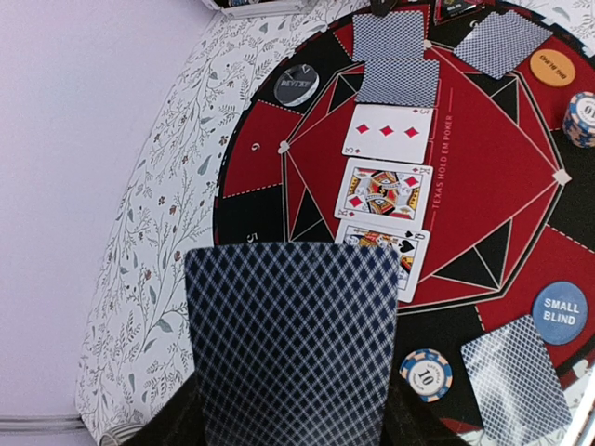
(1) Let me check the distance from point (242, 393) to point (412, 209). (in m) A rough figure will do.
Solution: about 0.23 metres
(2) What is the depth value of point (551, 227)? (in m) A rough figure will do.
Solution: about 0.20 metres
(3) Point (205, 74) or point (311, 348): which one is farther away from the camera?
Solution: point (205, 74)
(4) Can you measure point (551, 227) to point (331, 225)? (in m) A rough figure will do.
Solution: about 0.20 metres
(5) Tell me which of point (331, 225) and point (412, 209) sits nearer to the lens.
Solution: point (412, 209)
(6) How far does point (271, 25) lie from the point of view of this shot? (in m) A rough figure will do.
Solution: about 0.45 metres
